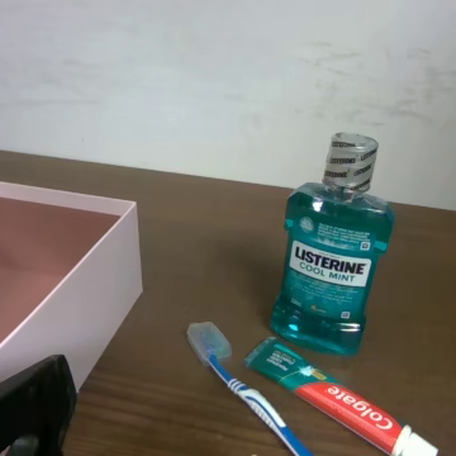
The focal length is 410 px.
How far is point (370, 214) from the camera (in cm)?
27.4
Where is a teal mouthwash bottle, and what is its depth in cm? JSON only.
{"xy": [338, 217], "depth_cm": 27.7}
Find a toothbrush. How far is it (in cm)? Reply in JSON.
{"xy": [205, 337], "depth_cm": 32.8}
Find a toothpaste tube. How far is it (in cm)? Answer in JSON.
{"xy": [389, 432], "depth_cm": 25.7}
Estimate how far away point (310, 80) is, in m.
0.557
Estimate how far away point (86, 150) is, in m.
0.640
